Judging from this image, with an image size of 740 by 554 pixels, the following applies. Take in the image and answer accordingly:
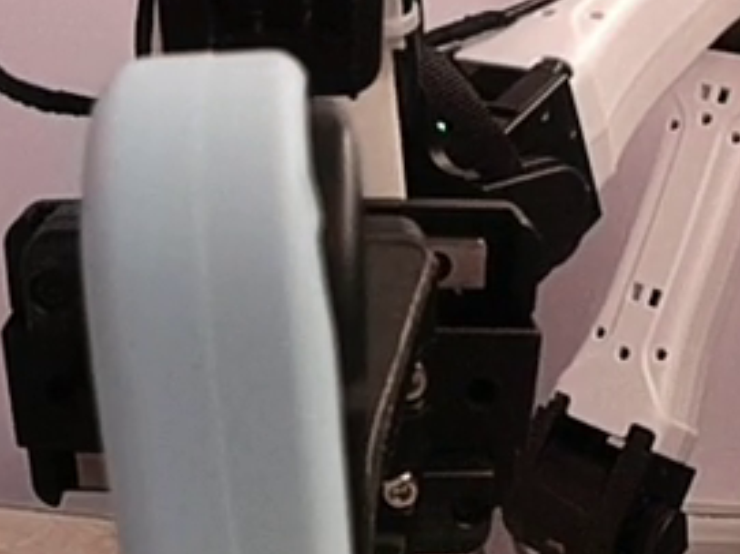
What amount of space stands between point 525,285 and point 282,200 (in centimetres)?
14.0

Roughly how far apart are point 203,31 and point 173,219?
4.35 inches

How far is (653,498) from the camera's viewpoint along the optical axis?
0.429 metres

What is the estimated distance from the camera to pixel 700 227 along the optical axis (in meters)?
0.447

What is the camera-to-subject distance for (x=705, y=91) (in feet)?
1.510

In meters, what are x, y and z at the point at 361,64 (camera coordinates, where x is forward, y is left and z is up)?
(0.154, 0.001, 0.035)

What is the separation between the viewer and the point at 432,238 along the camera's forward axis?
18.1 centimetres

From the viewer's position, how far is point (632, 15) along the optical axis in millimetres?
354

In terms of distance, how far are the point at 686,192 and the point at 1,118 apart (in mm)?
432

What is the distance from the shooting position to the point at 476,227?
18.1cm

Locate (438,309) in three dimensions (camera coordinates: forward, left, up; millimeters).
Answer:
(175, -12, -6)

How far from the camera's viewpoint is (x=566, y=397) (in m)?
0.449

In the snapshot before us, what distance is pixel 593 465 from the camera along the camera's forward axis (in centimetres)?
43.4

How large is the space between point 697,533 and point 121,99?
0.700 m

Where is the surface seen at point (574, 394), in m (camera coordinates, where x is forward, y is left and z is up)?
(0.447, -0.097, -0.054)

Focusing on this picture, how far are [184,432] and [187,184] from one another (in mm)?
12

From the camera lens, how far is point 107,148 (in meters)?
0.045
